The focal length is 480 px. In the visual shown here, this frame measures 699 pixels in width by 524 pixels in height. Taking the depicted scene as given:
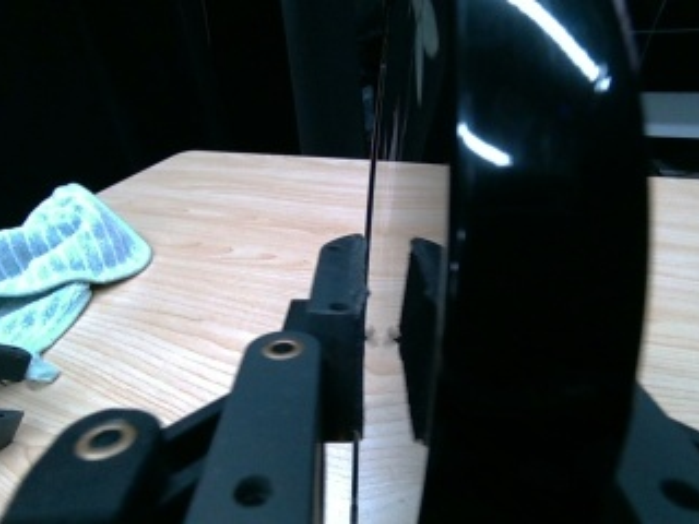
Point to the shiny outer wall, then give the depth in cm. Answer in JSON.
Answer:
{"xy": [547, 271], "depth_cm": 4.6}

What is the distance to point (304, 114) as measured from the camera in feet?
4.806

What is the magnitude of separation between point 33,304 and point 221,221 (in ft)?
0.609

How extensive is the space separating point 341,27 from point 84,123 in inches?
28.90

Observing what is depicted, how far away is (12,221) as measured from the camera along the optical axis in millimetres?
1077

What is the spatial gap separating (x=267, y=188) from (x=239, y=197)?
3.5 cm

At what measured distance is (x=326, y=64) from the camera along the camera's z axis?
1388mm

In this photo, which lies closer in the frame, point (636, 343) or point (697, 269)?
point (636, 343)

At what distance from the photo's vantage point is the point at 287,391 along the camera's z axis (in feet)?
0.213

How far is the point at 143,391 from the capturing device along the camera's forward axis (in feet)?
1.001

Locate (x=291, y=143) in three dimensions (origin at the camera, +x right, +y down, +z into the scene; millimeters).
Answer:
(-184, -381, 1526)

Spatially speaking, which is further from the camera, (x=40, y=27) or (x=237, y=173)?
(x=40, y=27)

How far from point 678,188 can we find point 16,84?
4.119 ft

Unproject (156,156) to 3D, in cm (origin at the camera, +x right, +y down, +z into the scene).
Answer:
(-57.3, -31.5, 142.3)

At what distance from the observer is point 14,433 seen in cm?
28.2

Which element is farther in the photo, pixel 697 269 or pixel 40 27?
pixel 40 27

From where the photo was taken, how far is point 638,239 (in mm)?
44

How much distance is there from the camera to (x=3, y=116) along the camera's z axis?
104.1 centimetres
